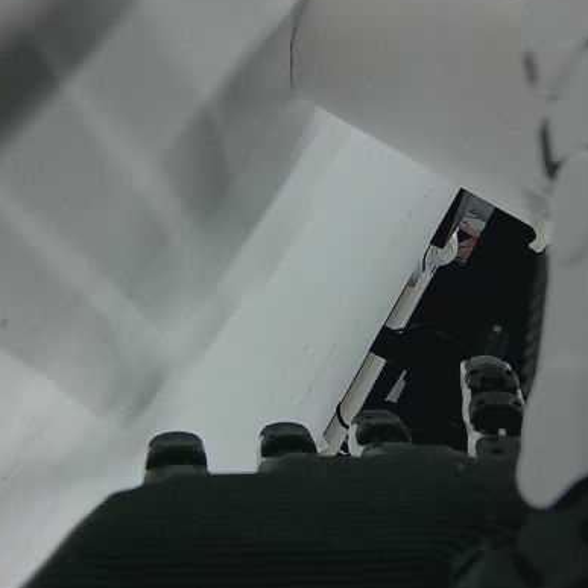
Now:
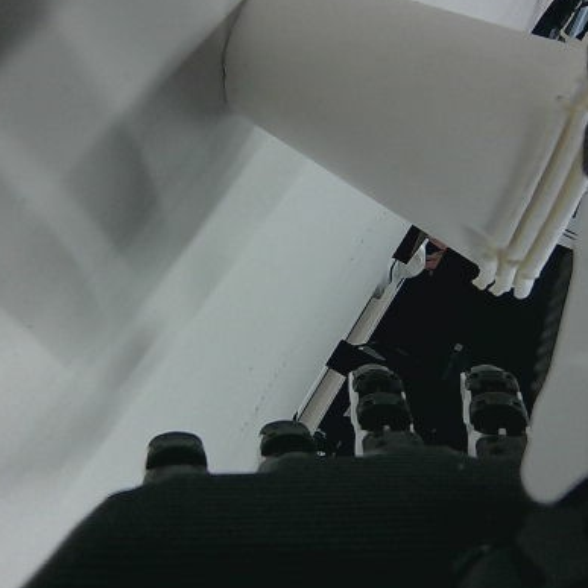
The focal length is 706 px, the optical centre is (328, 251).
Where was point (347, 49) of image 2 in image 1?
[410, 30]
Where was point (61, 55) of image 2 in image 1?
[163, 45]
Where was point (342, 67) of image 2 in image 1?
[406, 47]
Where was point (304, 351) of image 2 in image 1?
[353, 330]
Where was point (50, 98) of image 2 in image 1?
[153, 84]
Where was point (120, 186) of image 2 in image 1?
[204, 166]
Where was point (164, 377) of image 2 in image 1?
[234, 352]
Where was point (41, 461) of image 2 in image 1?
[134, 426]
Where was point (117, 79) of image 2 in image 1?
[205, 67]
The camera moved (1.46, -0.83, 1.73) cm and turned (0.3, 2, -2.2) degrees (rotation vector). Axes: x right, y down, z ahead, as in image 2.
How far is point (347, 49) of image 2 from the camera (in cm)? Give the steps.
In image 1: (410, 30)
Lens distortion: small
With the camera's turn undone = (410, 30) rotated by (-0.3, -2, 2.2) degrees = (393, 38)
Parallax in x = 393 - 347 = 46 px
Pixels from centre = 393 - 328 = 65 px
Depth = (focal length × move right - pixels from centre × move ahead) / parallax = (706 × 1.46 - 65 × 1.73) / 46 = (1030.76 - 112.45) / 46 = 918.31 / 46 = 20.0 cm
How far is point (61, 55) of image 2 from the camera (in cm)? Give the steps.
In image 1: (163, 45)
Lens distortion: small
With the camera's turn undone = (163, 45) rotated by (-0.3, -2, 2.2) degrees = (145, 41)
Parallax in x = 145 - 61 = 84 px
Pixels from centre = 145 - 328 = -183 px
Depth = (focal length × move right - pixels from centre × move ahead) / parallax = (706 × 1.46 - (-183) × 1.73) / 84 = (1030.76 - (-316.59)) / 84 = 1347.35 / 84 = 16.0 cm
